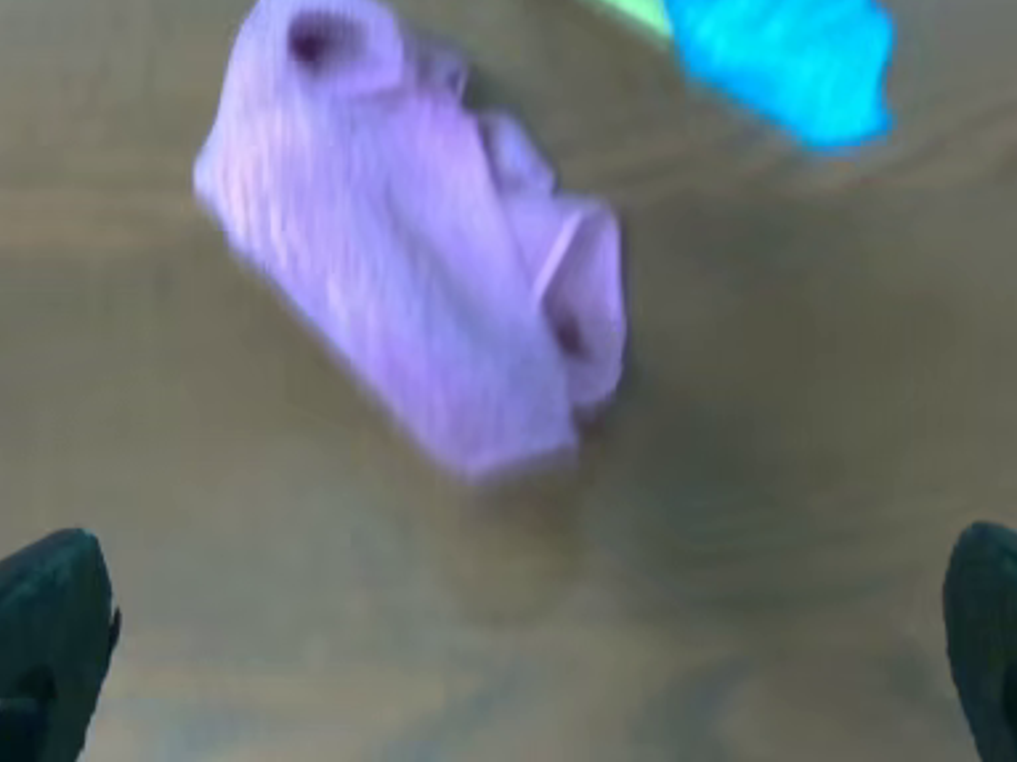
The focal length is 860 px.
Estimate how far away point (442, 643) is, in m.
0.275
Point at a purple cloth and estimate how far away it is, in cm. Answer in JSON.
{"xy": [375, 189], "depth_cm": 29.9}
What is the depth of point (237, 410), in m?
0.314
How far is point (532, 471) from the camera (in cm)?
30.5
